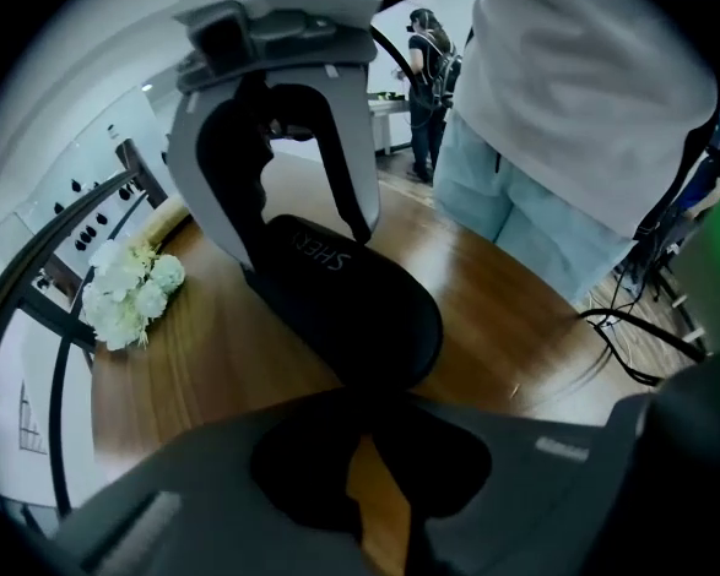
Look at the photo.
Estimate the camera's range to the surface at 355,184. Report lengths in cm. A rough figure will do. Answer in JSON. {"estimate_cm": 9}
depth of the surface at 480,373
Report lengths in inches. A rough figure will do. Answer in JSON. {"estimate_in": 4}
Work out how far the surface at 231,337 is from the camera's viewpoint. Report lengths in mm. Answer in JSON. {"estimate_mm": 137}
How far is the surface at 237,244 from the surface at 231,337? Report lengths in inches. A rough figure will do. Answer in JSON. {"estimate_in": 4}
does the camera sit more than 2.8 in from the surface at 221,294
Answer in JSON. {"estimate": true}
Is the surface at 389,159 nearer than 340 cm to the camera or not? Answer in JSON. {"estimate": true}
